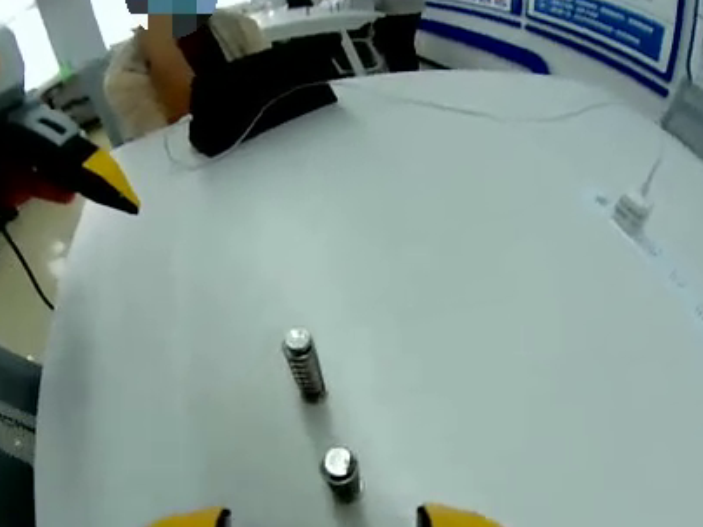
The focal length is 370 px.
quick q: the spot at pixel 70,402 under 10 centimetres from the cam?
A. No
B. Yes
A.

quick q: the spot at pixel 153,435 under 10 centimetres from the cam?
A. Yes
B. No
B.

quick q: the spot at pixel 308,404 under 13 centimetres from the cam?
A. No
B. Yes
A.

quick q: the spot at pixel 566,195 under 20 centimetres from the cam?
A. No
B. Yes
A.

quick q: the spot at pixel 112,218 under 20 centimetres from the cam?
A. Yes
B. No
B.

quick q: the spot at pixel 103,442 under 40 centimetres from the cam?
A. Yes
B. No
A.

